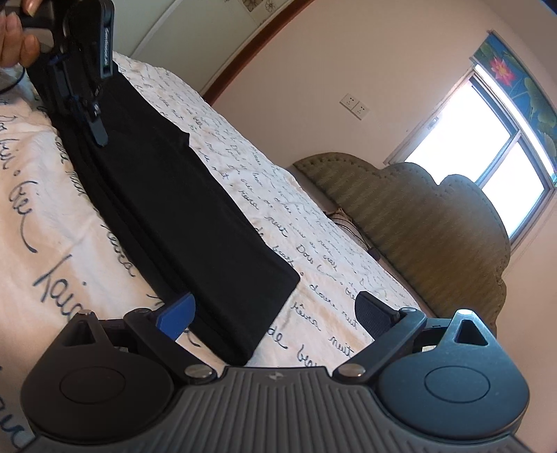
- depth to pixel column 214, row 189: 320 millimetres.
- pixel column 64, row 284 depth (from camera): 103 millimetres.
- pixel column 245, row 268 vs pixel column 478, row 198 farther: Pixel column 478, row 198.
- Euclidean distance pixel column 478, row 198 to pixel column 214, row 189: 1661 millimetres.
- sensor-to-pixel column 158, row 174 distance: 254 millimetres.
